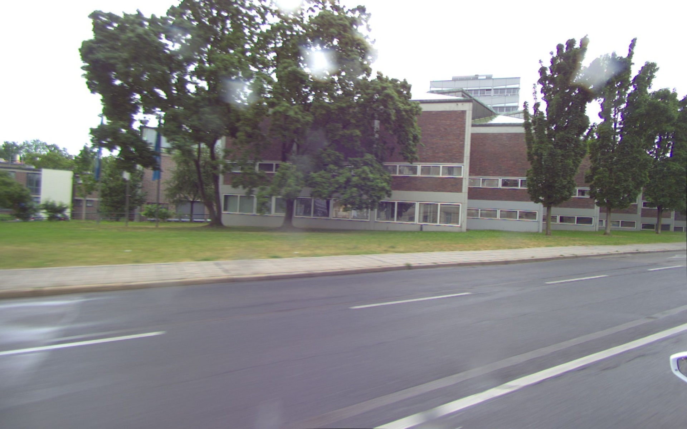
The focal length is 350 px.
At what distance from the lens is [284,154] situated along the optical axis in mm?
25388

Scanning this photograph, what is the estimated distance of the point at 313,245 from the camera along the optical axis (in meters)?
13.4

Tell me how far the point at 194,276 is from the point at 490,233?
1778cm

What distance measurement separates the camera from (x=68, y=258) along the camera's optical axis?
900cm

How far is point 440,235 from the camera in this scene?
61.2 ft

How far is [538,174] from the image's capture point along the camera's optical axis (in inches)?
1032

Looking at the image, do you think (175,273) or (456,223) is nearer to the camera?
(175,273)

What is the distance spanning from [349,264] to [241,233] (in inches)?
274

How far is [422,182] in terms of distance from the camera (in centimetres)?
2791

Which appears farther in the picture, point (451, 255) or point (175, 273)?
point (451, 255)

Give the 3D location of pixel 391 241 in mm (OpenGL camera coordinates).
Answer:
(2023, -1043, -15825)

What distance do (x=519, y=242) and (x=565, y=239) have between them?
4.68 m

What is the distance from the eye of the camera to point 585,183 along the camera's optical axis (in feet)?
105

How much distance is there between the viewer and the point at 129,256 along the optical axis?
979 cm

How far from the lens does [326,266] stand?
9874mm

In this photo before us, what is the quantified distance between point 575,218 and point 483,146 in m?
14.2

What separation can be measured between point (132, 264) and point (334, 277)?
506 centimetres

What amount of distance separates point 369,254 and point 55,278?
27.4 feet

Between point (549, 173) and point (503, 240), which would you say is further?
point (549, 173)

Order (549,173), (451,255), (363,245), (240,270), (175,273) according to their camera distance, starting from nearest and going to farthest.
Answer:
(175,273)
(240,270)
(451,255)
(363,245)
(549,173)

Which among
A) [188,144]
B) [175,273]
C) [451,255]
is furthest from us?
[188,144]

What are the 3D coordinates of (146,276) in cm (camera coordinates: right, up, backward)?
(-434, -124, -766)

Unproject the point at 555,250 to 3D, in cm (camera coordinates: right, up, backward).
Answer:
(941, -145, -1580)
